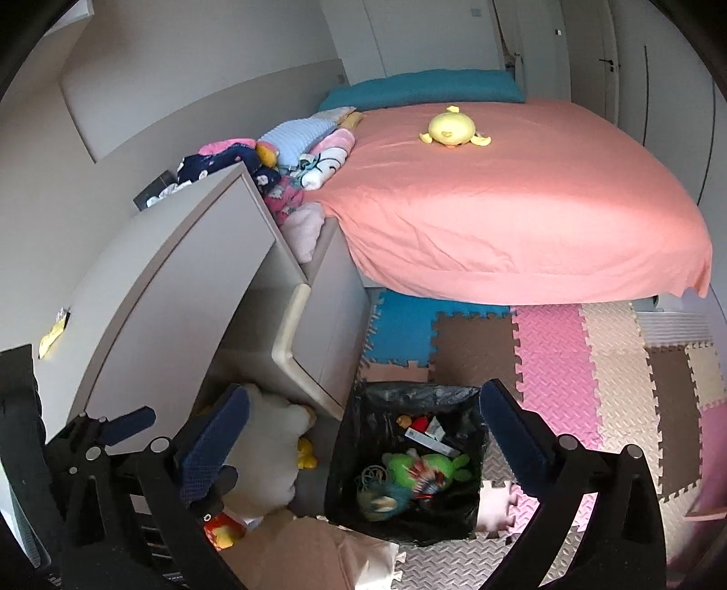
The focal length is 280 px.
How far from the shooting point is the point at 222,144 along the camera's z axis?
2.266ft

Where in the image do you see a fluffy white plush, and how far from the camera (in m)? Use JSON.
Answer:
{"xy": [268, 454], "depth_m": 0.644}

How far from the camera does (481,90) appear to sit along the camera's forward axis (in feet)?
4.068

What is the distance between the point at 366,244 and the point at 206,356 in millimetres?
600

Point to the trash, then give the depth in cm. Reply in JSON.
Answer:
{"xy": [418, 472], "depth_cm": 60.5}

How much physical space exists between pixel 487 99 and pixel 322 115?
103.2 centimetres

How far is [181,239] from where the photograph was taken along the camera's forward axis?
12.44 inches

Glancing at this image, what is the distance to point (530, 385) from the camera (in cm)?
72.7

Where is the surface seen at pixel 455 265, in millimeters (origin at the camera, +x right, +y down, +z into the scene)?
(283, -124, 815)

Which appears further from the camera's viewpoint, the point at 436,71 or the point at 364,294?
the point at 436,71

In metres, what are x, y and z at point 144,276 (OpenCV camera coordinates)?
(-0.263, -0.035, 0.260)

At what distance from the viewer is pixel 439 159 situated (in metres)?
0.815

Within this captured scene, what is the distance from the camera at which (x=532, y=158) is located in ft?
2.346

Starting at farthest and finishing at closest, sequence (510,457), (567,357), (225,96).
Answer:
(225,96)
(567,357)
(510,457)

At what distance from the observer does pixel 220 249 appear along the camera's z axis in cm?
38.6

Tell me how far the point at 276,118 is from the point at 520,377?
1620 mm

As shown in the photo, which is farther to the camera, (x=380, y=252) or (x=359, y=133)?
(x=359, y=133)

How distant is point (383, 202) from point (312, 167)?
0.971 ft

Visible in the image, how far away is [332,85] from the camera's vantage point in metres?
1.795
